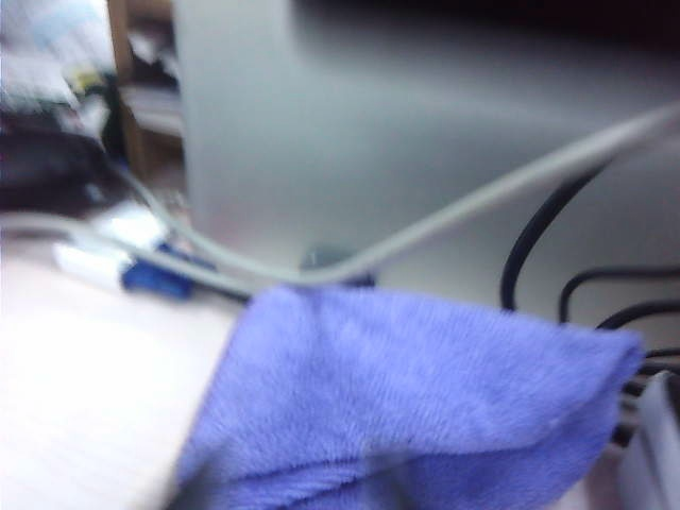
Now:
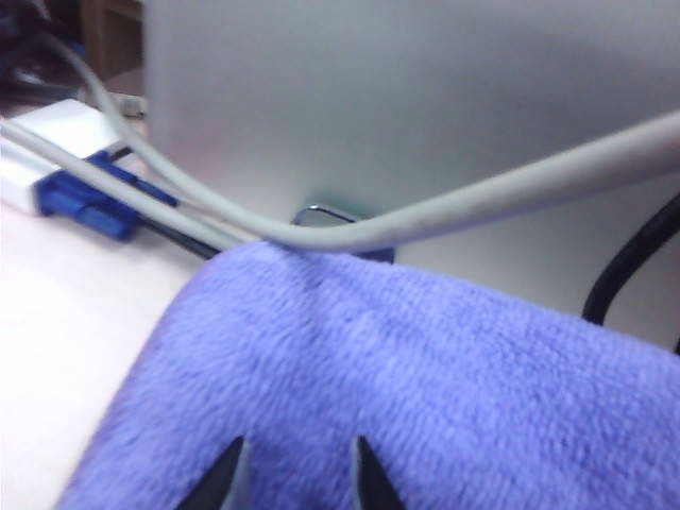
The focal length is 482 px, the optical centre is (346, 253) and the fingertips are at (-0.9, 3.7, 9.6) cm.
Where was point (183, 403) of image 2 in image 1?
[252, 383]
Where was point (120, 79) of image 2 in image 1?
[156, 179]
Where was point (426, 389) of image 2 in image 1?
[390, 358]
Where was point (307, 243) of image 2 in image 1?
[310, 281]
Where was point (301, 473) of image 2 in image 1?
[324, 416]
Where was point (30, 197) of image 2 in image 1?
[118, 280]
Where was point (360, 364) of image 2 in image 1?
[349, 348]
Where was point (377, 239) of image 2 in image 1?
[356, 270]
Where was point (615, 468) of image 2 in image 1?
[504, 386]
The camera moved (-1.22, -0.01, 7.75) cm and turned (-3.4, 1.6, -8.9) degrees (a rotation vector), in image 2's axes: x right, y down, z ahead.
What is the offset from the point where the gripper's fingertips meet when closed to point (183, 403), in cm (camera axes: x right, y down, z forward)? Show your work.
Match in image 1: (252, 383)
Lens distortion: small
Without the rotation = (252, 383) rotated by (3.4, -1.6, 8.9) degrees = (223, 337)
Shift in y = 337 − 403 = -66 px
Pixels from centre = 337 − 253 = 84 px
Depth = (focal length × move down − pixels from centre × move ahead) ÷ shift = (482 × (-0.01) − 84 × 7.75) ÷ (-66) = (-4.82 − 651) ÷ (-66) = -655.82 ÷ (-66) = 9.9 cm
Right of the camera = (x − centre x) × depth ÷ focal length = (183 − 346) × 9.9 ÷ 482 = -3.3 cm
Down from the camera = (y − centre y) × depth ÷ focal length = (403 − 253) × 9.9 ÷ 482 = 3.1 cm
Offset = (right, down, depth) − fingertips = (-3.3, 3.1, 9.9) − (-0.9, 3.7, 9.6) = (-2.4, -0.6, 0.3) cm
Between the fingers? maybe
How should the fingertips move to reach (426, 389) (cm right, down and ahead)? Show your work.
Match in image 1: (390, 358)
Lens distortion: small
Without the rotation = (390, 358) rotated by (3.4, -1.6, 8.9) degrees = (362, 333)
Shift in x = 362 − 426 = -64 px
Pixels from centre = 362 − 346 = 16 px
Depth = (focal length × move right − pixels from centre × move ahead) ÷ shift = (482 × (-1.22) − 16 × 7.75) ÷ (-64) = (-588.04 − 124) ÷ (-64) = -712.04 ÷ (-64) = 11.1 cm
Right of the camera = (x − centre x) × depth ÷ focal length = (426 − 346) × 11.1 ÷ 482 = 1.8 cm
Down from the camera = (y − centre y) × depth ÷ focal length = (389 − 253) × 11.1 ÷ 482 = 3.1 cm
Offset = (right, down, depth) − fingertips = (1.8, 3.1, 11.1) − (-0.9, 3.7, 9.6) = (2.7, -0.6, 1.5) cm
Between the fingers? no
